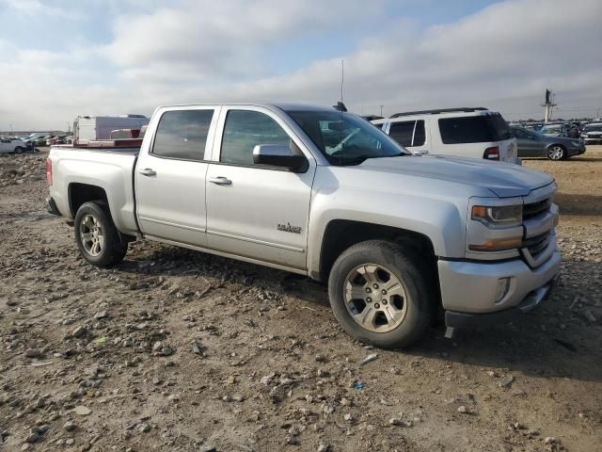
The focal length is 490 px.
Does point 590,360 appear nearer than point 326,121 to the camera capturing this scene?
Yes

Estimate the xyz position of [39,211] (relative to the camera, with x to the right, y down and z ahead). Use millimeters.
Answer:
(-5426, -302, 10242)

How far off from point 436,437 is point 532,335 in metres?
1.68

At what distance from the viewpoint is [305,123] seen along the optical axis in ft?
14.2

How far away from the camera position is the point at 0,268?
5906 mm

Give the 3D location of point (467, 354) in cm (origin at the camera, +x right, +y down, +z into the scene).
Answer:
(126, 97, 373)

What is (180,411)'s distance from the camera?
298cm

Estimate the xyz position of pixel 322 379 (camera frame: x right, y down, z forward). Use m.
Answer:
(0.14, 1.04, 3.35)

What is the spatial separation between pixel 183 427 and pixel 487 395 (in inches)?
74.8

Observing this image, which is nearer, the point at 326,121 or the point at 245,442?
the point at 245,442

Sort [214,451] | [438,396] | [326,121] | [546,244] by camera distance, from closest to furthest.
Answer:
1. [214,451]
2. [438,396]
3. [546,244]
4. [326,121]

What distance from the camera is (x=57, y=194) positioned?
6070 millimetres

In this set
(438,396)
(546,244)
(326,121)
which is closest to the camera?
(438,396)

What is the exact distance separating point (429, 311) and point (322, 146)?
1605mm

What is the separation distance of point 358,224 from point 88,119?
12.3m

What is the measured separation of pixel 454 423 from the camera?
9.46ft

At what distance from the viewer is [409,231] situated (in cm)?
357

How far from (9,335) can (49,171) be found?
9.02 feet

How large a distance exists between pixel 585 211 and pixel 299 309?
7.25 metres

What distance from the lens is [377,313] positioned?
12.3ft

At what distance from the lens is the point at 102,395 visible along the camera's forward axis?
3.15 metres

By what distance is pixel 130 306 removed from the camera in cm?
464

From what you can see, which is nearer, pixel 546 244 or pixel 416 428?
pixel 416 428
